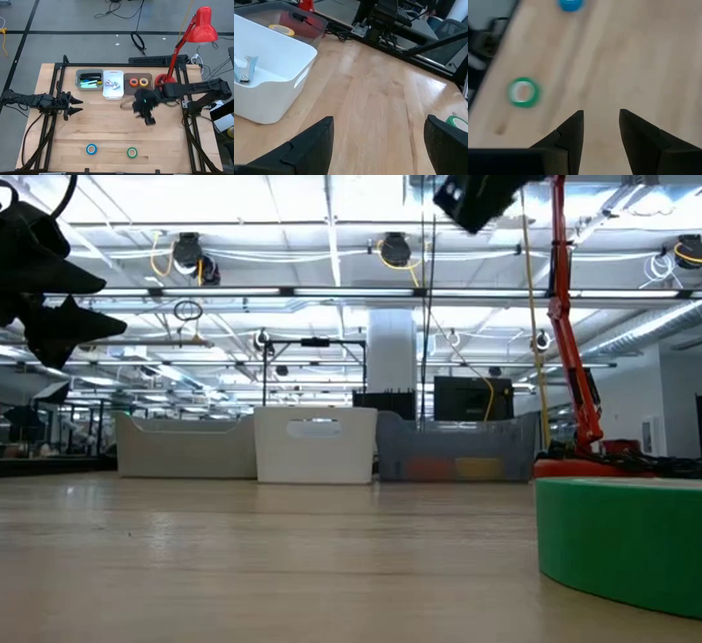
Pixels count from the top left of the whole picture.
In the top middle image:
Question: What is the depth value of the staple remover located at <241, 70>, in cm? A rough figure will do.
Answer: ~34 cm

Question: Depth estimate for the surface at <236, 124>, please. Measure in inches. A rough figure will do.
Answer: ~10 in

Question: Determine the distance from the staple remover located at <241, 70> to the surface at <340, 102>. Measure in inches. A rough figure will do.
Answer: ~7 in

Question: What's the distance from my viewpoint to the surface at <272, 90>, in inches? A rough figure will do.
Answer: ~10 in

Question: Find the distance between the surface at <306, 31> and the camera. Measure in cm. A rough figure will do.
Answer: ~55 cm

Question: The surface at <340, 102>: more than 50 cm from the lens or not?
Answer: Nope

